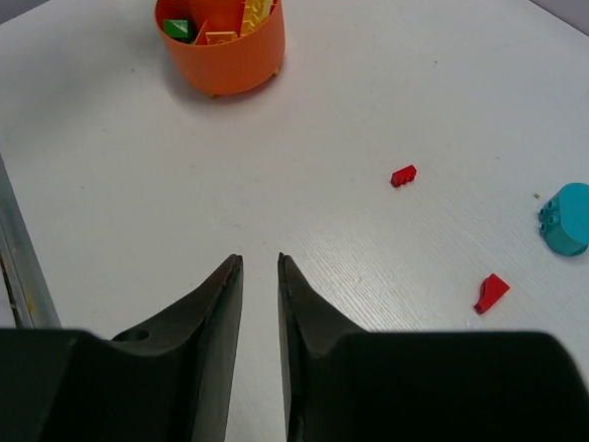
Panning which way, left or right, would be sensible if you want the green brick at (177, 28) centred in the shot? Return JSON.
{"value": "left"}

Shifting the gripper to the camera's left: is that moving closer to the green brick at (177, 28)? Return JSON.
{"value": "yes"}

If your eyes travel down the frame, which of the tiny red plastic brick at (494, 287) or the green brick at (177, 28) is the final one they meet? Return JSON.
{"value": "the tiny red plastic brick"}

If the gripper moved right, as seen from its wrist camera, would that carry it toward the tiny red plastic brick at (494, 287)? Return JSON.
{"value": "yes"}

